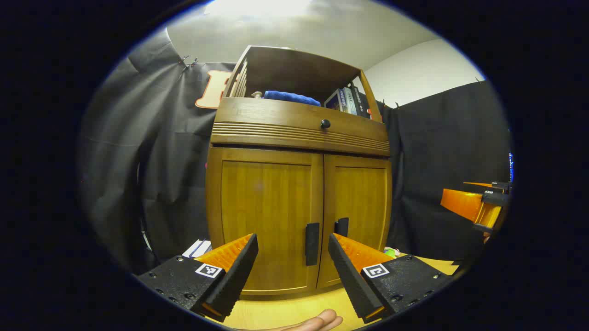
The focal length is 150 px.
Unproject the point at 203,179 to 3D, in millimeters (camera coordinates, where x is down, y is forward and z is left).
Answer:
(55, 581, 413)

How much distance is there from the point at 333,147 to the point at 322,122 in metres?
0.08

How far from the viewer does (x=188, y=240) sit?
0.49 meters

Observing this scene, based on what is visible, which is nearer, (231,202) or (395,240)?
(231,202)

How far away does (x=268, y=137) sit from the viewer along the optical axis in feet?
1.04

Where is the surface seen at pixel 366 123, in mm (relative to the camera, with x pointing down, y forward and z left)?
(-166, 417, -236)

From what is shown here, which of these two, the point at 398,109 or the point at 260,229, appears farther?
the point at 398,109

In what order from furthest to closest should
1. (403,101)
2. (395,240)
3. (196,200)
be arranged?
(403,101), (395,240), (196,200)

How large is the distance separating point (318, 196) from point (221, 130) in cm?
28.4

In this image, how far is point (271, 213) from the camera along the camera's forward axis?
303 millimetres

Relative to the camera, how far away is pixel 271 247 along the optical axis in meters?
0.29

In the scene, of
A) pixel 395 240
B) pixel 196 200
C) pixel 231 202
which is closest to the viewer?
pixel 231 202

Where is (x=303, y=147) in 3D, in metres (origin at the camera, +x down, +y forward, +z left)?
(-0.056, 0.338, -0.021)

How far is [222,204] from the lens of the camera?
27.2 centimetres

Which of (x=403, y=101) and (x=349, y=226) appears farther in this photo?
(x=403, y=101)

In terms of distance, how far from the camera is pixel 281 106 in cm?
34.6

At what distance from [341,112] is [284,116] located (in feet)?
0.59

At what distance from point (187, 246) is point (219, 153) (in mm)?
622

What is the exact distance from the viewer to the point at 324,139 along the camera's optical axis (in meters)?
0.36

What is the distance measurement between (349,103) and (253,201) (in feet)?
1.93

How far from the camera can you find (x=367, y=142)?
1.313 ft

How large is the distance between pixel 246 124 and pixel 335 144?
0.23m

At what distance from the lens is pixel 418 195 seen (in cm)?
80.9
